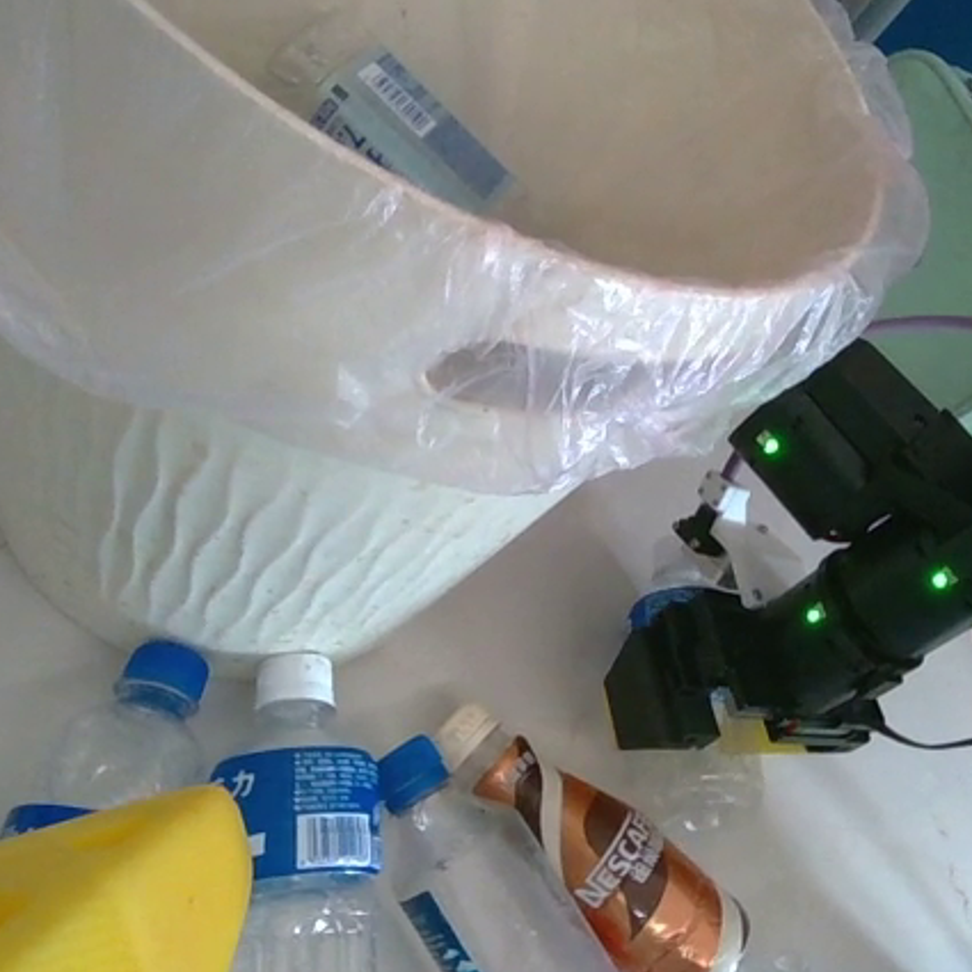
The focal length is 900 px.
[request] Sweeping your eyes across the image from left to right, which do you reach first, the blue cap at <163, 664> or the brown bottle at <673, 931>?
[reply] the blue cap
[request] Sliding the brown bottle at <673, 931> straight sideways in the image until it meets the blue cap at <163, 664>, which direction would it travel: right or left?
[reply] left
